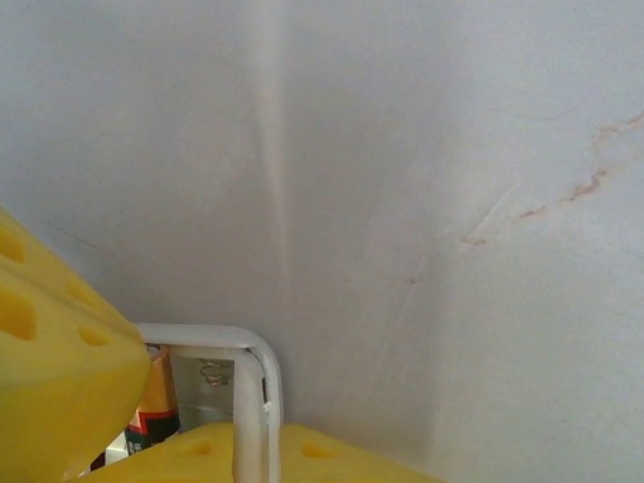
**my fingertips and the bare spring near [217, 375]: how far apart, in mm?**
My estimate: 16 millimetres.

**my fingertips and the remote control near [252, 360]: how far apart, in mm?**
My estimate: 18 millimetres.

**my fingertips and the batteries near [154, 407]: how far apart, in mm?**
My estimate: 22 millimetres.

